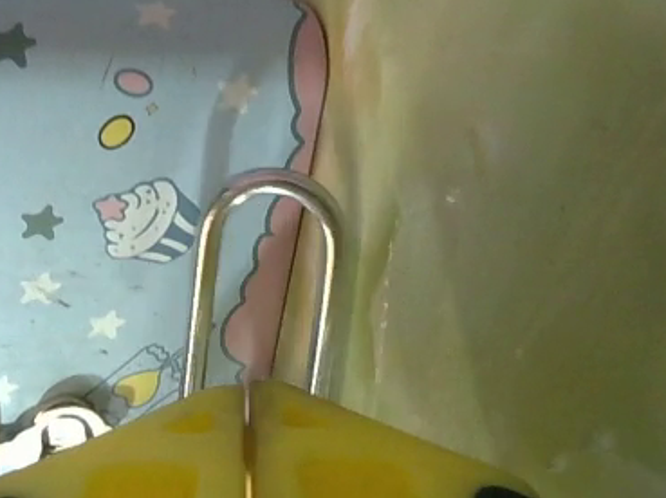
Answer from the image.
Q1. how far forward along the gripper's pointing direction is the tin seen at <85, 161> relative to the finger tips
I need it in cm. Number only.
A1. 3

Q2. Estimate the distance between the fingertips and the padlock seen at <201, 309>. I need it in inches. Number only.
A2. 1

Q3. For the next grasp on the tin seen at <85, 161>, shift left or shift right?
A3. left

